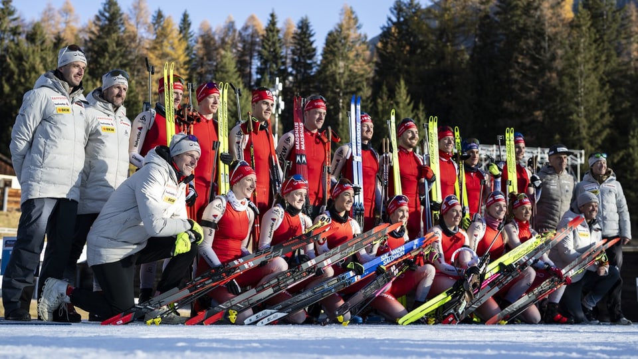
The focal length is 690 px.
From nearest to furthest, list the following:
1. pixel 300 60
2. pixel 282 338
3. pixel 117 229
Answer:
1. pixel 282 338
2. pixel 117 229
3. pixel 300 60

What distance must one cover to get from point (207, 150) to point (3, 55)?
42.1 meters

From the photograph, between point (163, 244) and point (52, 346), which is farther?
point (163, 244)

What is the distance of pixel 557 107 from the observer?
41344 millimetres

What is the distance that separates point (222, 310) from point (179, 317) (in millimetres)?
371

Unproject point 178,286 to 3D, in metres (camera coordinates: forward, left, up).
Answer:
(5.30, 1.08, -0.83)

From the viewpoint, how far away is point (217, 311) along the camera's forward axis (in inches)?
216

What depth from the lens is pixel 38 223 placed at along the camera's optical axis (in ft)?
15.7

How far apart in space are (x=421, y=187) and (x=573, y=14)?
49.9m

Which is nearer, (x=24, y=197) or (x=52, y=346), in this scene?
(x=52, y=346)

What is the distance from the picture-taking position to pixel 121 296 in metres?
4.89

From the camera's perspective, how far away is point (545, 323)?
7379 millimetres

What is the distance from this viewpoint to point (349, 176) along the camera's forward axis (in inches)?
282

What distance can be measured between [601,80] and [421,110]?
463 inches

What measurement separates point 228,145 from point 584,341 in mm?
4084

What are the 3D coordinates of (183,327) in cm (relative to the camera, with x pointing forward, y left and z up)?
(445, 88, -96)

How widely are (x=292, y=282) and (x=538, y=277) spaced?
119 inches

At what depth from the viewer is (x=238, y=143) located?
6.57m

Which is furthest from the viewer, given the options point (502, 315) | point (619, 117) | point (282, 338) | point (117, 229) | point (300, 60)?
point (300, 60)

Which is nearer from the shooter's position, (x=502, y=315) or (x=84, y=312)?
(x=502, y=315)

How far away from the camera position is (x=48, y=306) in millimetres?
4789

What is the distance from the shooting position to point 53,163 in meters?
4.88

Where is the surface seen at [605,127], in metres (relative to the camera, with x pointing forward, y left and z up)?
(40.41, -16.83, 3.02)
